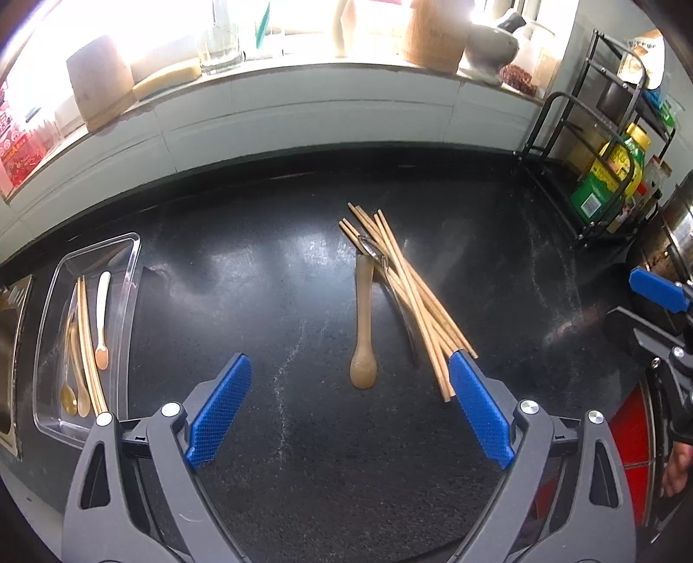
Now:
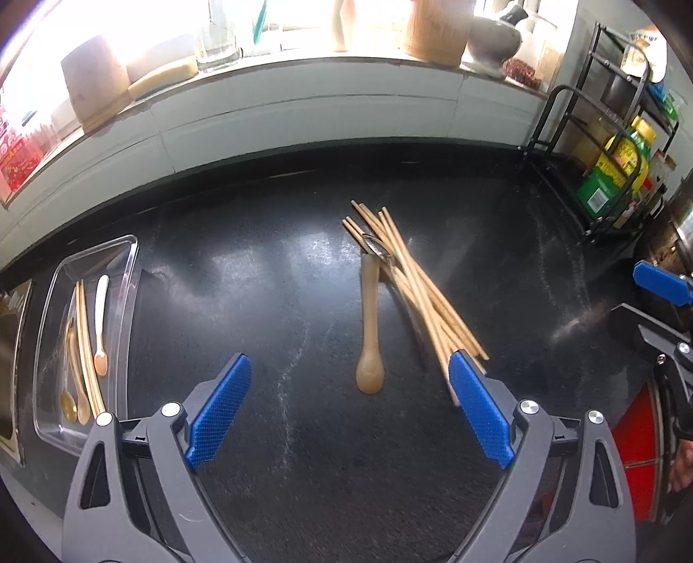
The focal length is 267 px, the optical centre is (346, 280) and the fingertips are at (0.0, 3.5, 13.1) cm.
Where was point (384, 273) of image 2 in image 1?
[378, 274]
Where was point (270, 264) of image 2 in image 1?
[268, 263]
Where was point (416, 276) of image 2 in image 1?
[409, 277]
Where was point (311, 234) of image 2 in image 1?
[309, 235]
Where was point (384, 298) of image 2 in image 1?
[378, 298]
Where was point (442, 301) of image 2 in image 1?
[434, 301]
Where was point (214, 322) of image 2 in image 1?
[214, 320]
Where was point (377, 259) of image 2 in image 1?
[372, 260]
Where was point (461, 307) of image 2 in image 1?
[454, 308]
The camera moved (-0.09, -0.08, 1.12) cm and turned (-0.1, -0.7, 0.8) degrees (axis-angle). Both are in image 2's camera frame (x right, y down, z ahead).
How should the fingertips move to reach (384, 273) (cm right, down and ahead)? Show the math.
Match in image 1: (378, 274)
Lens distortion: small
Without the rotation = (378, 274) rotated by (0.1, 0.7, -0.8) degrees = (381, 273)
Shift in x = 381 - 384 = -3 px, too small to triangulate
Depth by eye ≈ 29.0 cm
Right of the camera = (x - centre x) * depth / focal length = (384 - 346) * 29.0 / 267 = 4.1 cm
Down from the camera = (y - centre y) * depth / focal length = (273 - 280) * 29.0 / 267 = -0.8 cm
Offset = (right, down, depth) - fingertips = (4.1, -0.8, 29.0) - (0.0, 3.5, 13.1) = (4.1, -4.3, 15.9) cm
Would closing now pinch that exact spot? no
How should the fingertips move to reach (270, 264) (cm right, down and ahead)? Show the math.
Match in image 1: (268, 263)
Lens distortion: small
Without the rotation = (268, 263) rotated by (0.1, 0.7, -0.8) degrees = (271, 264)
Shift in x = 271 - 270 = 1 px, too small to triangulate
Depth by eye ≈ 29.1 cm
Right of the camera ≈ -8.6 cm
Down from the camera ≈ -1.8 cm
Offset = (right, down, depth) - fingertips = (-8.6, -1.8, 29.1) - (0.0, 3.5, 13.1) = (-8.6, -5.3, 16.0) cm
Would closing now pinch that exact spot? no
